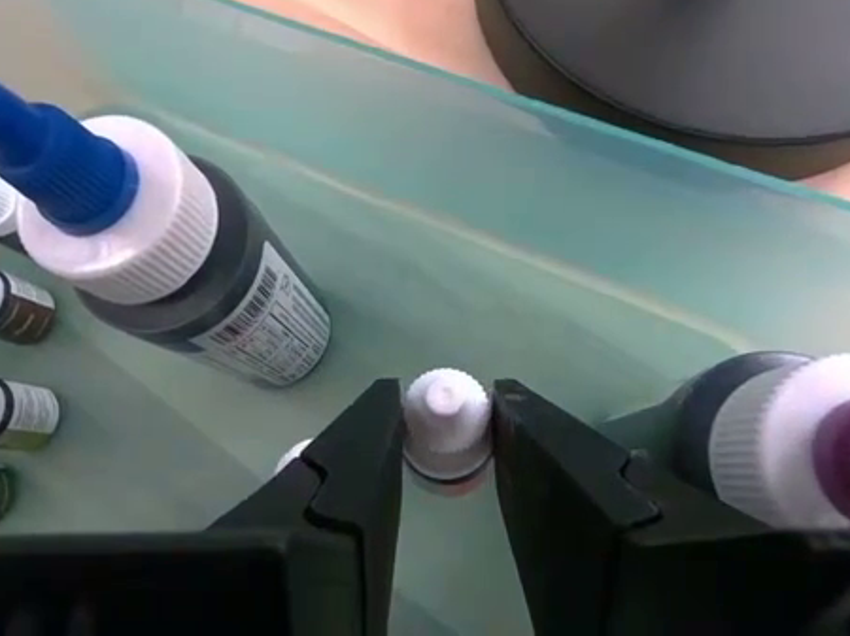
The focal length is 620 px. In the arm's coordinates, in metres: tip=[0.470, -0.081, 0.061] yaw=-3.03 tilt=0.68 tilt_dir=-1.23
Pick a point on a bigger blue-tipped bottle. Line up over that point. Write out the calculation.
Bigger blue-tipped bottle: pixel (138, 221)
Going straight down, the gripper lands at: (454, 404)
Gap right in the picture ≈ -0.042 m
Gap up in the picture ≈ 0.023 m
Picture right, in the arm's axes = (cos(yaw), sin(yaw)) = (cos(-3.03), sin(-3.03)) = (-0.994, -0.111)
Picture up, in the arm's axes = (-sin(yaw), cos(yaw)) = (0.111, -0.994)
Move = gap right × picture right + gap up × picture up = -0.042 × (-0.994, -0.111) + 0.023 × (0.111, -0.994) = (0.044, -0.018) m
Target = tip + move = (0.470, -0.081) + (0.044, -0.018) = (0.514, -0.099) m
Distance to move = √(0.044² + (-0.018)²) = 0.048 m
Lined up already (within 0.02 m)? 0.048 ≥ 0.02, so no
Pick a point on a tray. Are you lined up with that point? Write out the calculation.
Tray: pixel (571, 240)
Going straight down, the gripper lands at: (454, 404)
Gap right in the picture ≈ 0.029 m
Gap up in the picture ≈ 0.056 m
Picture right, in the arm's axes = (cos(yaw), sin(yaw)) = (cos(-3.03), sin(-3.03)) = (-0.994, -0.111)
Picture up, in the arm's axes = (-sin(yaw), cos(yaw)) = (0.111, -0.994)
Move = gap right × picture right + gap up × picture up = 0.029 × (-0.994, -0.111) + 0.056 × (0.111, -0.994) = (-0.023, -0.059) m
Target = tip + move = (0.470, -0.081) + (-0.023, -0.059) = (0.447, -0.140) m
Distance to move = √((-0.023)² + (-0.059)²) = 0.063 m
Lined up (within 0.02 m)? 0.063 ≥ 0.02, so no
